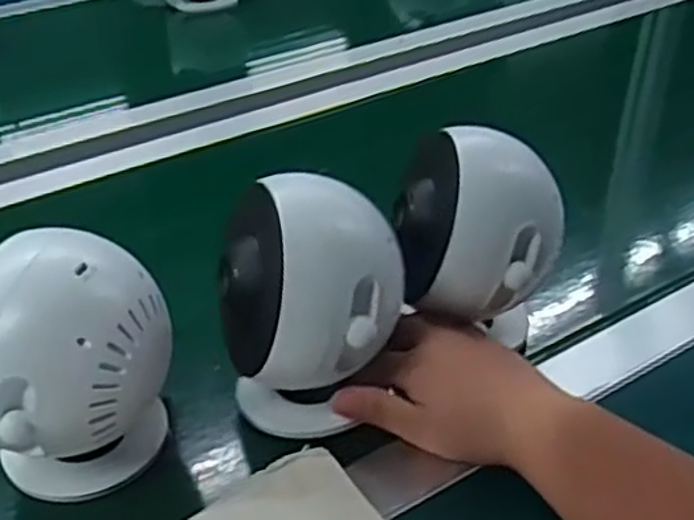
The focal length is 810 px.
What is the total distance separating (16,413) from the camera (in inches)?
14.57

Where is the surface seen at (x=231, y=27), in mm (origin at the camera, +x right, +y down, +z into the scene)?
(-161, -322, 1137)

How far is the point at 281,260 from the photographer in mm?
397

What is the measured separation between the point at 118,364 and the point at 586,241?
3.802 feet

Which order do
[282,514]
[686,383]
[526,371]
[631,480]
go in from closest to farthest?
[631,480] → [282,514] → [526,371] → [686,383]

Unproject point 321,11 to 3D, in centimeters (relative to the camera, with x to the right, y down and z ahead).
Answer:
(-5.5, -51.7, 172.5)

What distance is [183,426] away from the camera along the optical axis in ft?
3.21

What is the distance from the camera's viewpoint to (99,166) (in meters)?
0.80

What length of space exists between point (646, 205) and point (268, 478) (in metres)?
1.04

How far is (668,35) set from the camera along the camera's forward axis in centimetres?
121.4

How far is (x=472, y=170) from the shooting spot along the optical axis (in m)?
0.47

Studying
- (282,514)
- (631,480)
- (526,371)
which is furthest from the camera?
(526,371)

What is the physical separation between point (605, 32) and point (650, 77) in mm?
107

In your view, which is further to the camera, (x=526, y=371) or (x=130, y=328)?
(x=526, y=371)

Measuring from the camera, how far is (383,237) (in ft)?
1.42

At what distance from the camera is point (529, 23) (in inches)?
41.57

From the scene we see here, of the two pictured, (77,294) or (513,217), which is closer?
(77,294)

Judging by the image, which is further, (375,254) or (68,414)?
(375,254)

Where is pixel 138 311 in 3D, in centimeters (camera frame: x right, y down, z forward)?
(-10.3, 2.6, 39.4)

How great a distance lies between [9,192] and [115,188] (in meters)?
0.20

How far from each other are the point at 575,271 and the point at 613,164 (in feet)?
0.72

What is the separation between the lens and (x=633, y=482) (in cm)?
36.4

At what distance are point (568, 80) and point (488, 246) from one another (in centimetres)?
101.2
